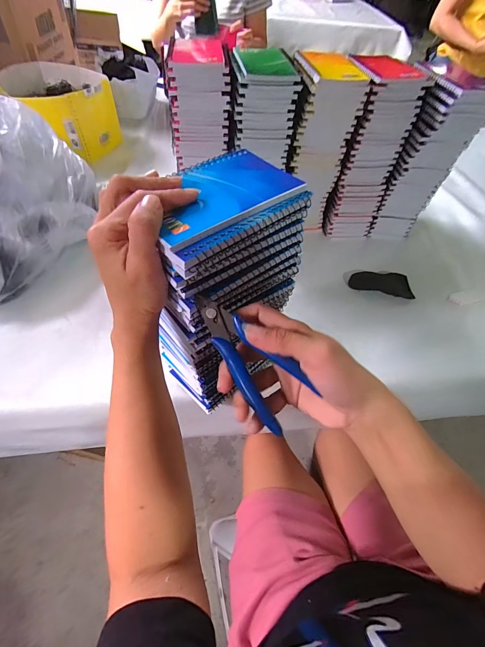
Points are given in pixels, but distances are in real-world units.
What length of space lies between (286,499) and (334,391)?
35.0cm

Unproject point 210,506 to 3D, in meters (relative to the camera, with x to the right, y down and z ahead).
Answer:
(-0.103, 0.595, 1.018)

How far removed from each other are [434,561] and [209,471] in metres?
0.914

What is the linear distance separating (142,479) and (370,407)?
18.0cm

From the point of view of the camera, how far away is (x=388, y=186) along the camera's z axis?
23.00 inches

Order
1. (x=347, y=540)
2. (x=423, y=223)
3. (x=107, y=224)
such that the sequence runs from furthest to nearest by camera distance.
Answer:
(x=423, y=223) → (x=347, y=540) → (x=107, y=224)

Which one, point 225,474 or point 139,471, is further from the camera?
point 225,474

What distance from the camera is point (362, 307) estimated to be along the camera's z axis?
0.593m

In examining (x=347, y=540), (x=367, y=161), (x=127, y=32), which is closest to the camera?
(x=347, y=540)

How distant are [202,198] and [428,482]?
28.2 centimetres

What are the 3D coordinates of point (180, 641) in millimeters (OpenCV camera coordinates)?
(-38, 194, 192)

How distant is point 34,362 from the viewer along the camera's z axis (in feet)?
1.476

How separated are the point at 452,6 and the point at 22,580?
89.23 inches

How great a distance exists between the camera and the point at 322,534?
454 millimetres

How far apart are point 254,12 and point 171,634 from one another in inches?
61.15

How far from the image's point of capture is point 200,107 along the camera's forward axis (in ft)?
1.587

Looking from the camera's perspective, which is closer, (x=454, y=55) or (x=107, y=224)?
(x=107, y=224)

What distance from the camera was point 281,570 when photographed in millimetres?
425

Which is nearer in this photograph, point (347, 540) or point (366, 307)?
point (347, 540)

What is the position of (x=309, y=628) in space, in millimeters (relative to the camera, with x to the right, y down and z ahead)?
(54, 245, 252)

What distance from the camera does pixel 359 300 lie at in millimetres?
590

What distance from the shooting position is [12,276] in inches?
19.01

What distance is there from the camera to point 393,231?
661mm
